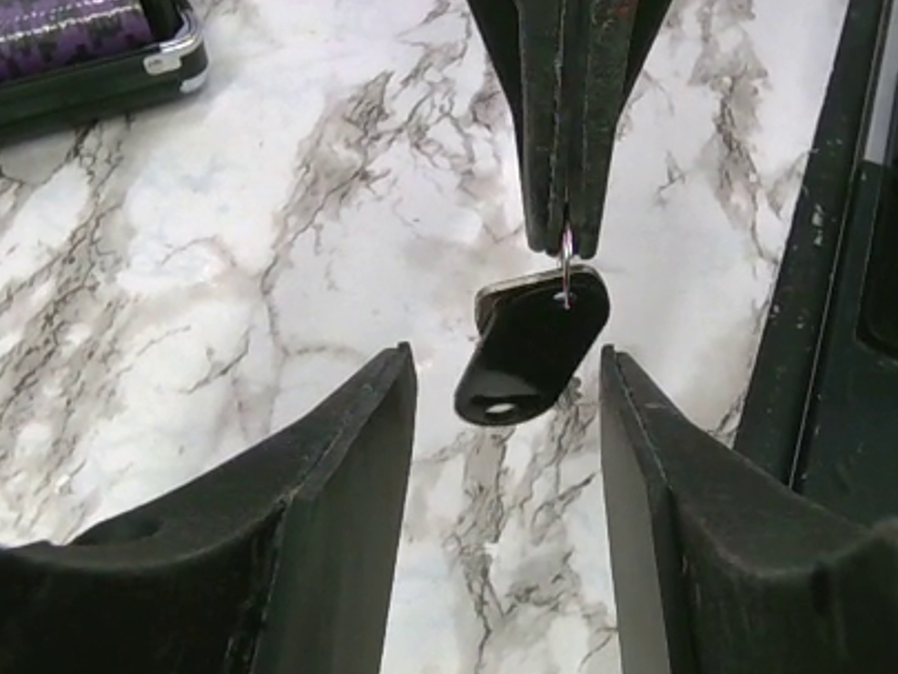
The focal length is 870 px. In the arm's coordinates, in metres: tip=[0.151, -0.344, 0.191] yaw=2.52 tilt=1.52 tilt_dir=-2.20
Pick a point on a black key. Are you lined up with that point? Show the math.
Black key: pixel (539, 333)
Going straight down, the gripper lands at: (449, 632)
Error right in the picture ≈ 0.007 m
Error up in the picture ≈ 0.012 m
Picture right, in the arm's axes = (cos(yaw), sin(yaw)) = (cos(2.52), sin(2.52)) = (-0.813, 0.582)
Picture up, in the arm's axes = (-sin(yaw), cos(yaw)) = (-0.582, -0.813)
Move = error right × picture right + error up × picture up = 0.007 × (-0.813, 0.582) + 0.012 × (-0.582, -0.813) = (-0.013, -0.006) m
Target = tip + move = (0.151, -0.344) + (-0.013, -0.006) = (0.138, -0.350) m
Length of the move = √((-0.013)² + (-0.006)²) = 0.014 m
Lined up (within 0.02 m)? 0.014 < 0.02, so yes
